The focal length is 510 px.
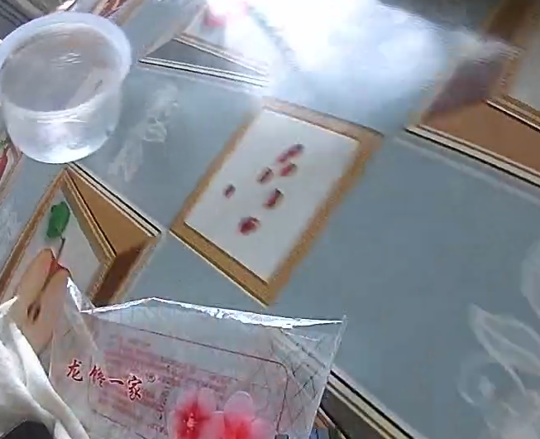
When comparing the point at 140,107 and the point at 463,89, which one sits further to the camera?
the point at 140,107

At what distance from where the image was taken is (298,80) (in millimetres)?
208

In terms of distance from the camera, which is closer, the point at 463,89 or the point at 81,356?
the point at 463,89

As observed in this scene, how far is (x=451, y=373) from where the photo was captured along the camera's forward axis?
0.384 ft

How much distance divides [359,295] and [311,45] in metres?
0.123

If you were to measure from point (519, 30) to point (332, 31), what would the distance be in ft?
0.272

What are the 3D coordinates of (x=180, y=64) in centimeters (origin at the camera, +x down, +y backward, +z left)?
(-8.9, -27.8, 5.0)

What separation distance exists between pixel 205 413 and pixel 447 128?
0.118 metres

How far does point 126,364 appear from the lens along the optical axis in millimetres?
178

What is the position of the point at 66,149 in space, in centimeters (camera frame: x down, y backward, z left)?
(-4.3, -27.1, 11.4)

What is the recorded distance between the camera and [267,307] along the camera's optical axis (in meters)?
0.160

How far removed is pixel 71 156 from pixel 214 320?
167 mm

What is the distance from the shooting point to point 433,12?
18.5cm

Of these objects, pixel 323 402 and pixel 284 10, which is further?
pixel 284 10

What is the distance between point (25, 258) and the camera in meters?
0.284

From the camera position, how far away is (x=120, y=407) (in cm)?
16.9

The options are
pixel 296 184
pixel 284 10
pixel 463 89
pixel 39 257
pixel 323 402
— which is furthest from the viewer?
pixel 39 257

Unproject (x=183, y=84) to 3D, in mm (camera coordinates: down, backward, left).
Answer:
(-73, -263, 46)

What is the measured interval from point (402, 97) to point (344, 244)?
5.9 centimetres

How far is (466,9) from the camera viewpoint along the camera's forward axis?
0.177 meters

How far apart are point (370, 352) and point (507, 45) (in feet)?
0.379

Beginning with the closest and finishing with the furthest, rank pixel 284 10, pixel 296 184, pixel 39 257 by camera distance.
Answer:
pixel 296 184 < pixel 284 10 < pixel 39 257

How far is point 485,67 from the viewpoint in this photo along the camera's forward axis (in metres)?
0.158
